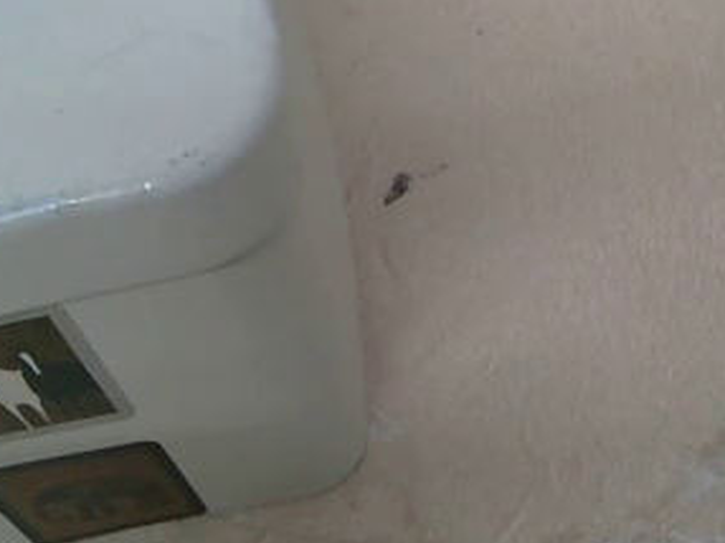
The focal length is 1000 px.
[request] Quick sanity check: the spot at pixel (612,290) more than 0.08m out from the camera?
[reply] Yes
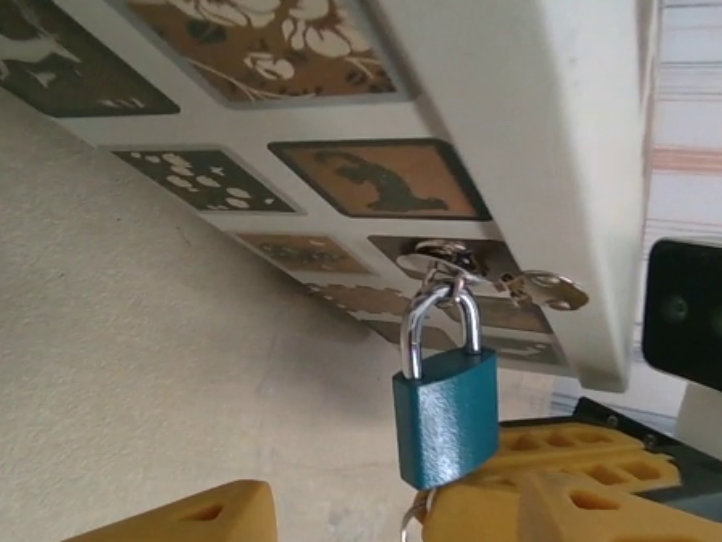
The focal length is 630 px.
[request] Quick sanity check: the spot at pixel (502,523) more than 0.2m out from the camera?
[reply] No
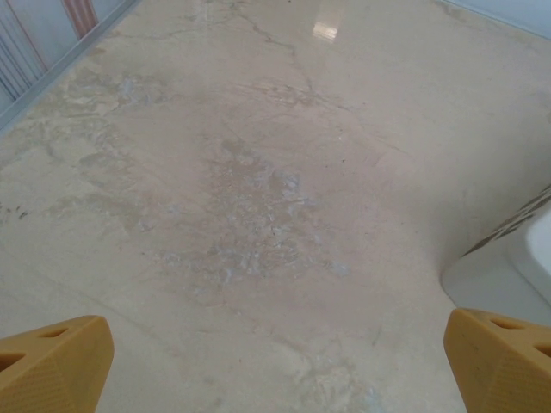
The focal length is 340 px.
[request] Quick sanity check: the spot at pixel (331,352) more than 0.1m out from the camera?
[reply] Yes
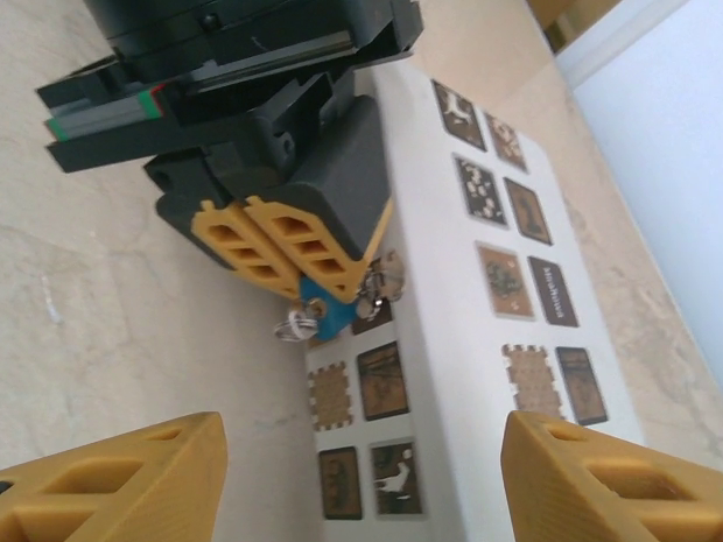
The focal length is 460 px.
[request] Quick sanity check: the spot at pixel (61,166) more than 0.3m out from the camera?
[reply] No
